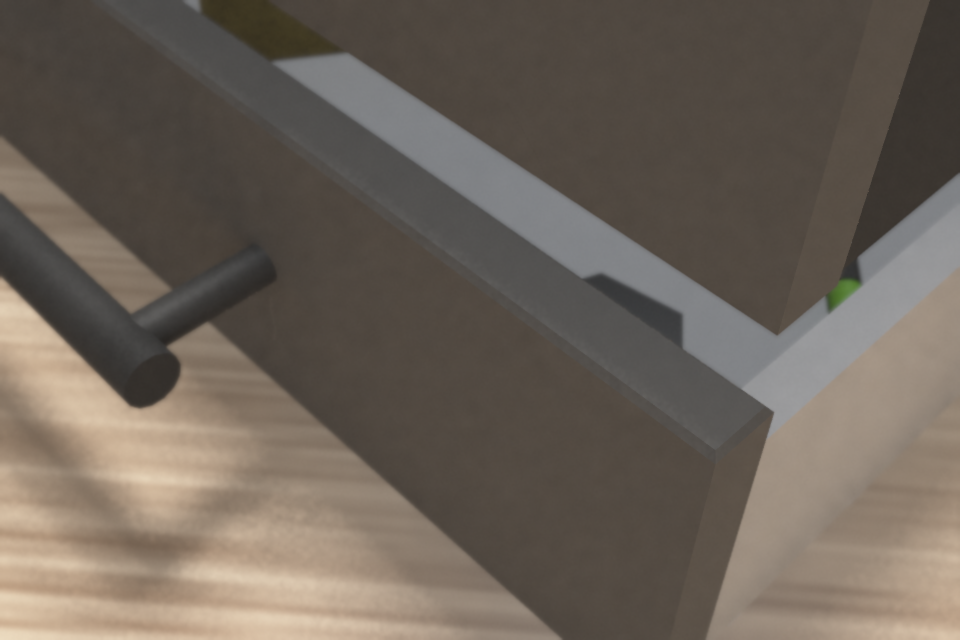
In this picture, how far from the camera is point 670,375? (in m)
0.160 m

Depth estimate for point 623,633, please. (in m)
0.193 m

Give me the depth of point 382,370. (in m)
0.208 m

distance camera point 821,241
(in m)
0.135 m

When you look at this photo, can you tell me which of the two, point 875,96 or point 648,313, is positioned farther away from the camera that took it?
Point 648,313

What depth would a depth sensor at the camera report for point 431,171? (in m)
0.293 m

